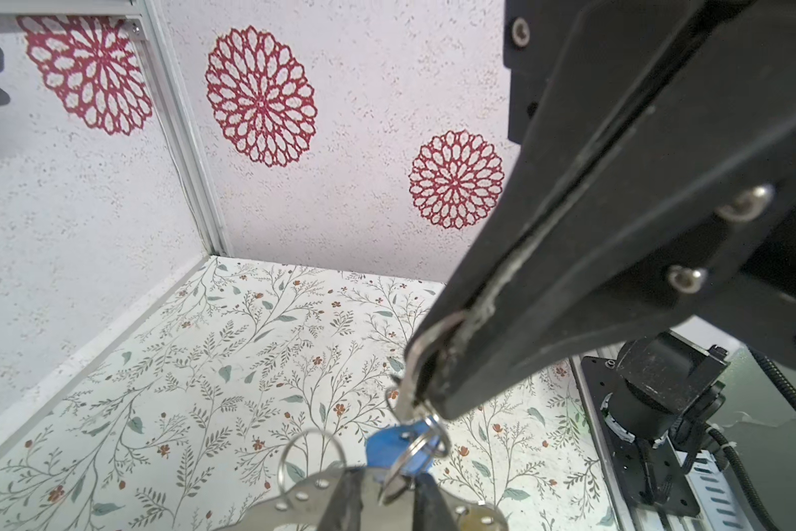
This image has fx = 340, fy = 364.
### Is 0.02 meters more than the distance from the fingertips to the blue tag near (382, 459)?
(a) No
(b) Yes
(b) Yes

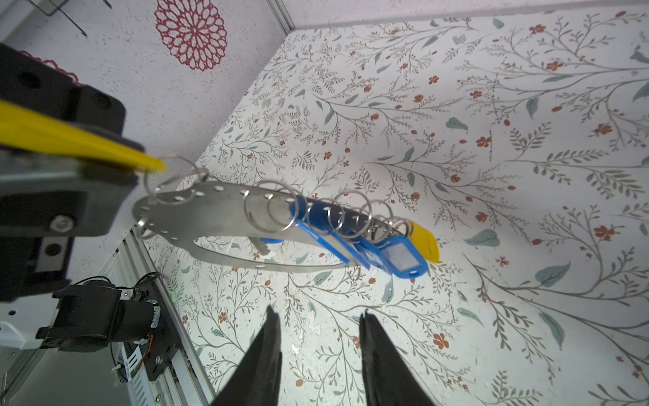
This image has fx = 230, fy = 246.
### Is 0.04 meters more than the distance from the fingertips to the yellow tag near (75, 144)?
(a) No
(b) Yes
(a) No

